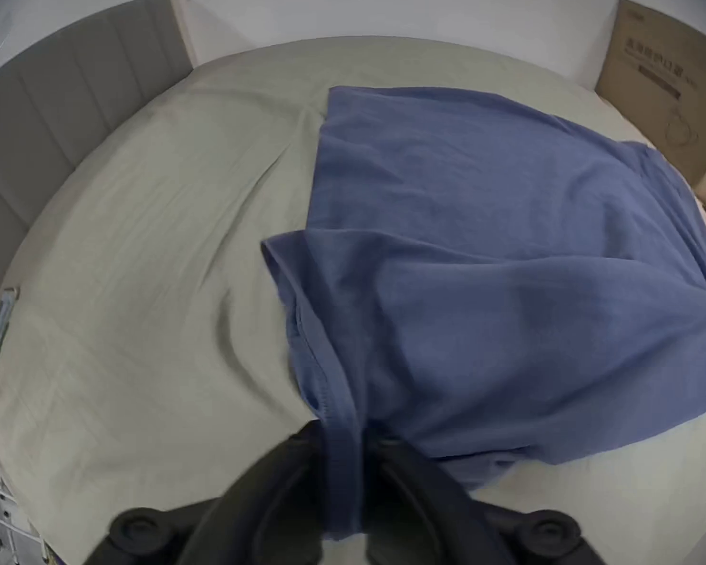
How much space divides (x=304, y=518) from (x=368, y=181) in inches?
7.05

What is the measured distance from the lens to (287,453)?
0.241 ft

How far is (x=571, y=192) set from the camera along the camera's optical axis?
16.8cm

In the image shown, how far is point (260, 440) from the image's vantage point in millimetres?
99

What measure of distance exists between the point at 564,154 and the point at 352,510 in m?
0.332

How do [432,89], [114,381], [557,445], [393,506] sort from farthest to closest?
[432,89] > [114,381] > [557,445] > [393,506]

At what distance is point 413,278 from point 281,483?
0.101 m

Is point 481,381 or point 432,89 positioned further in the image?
point 432,89

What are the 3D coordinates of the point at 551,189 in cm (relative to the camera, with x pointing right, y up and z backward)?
(15.5, 7.6, -17.0)

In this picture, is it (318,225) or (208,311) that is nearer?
(208,311)

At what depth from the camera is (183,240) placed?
0.165 meters

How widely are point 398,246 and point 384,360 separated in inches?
2.27

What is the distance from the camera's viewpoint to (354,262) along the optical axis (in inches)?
5.09

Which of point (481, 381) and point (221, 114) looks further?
point (221, 114)

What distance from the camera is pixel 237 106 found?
11.66 inches

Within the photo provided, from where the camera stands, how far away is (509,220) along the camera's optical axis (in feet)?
0.497

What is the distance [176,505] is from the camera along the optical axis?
3.11 inches

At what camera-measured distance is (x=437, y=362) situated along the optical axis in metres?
0.105

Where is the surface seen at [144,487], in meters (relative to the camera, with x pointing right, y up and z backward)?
(-0.106, -0.101, -0.082)

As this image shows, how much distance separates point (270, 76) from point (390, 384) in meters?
0.506

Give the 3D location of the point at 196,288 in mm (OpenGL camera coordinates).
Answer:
(-92, -2, -143)

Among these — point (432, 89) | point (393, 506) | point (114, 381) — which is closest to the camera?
point (393, 506)

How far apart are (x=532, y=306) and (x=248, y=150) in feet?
0.817
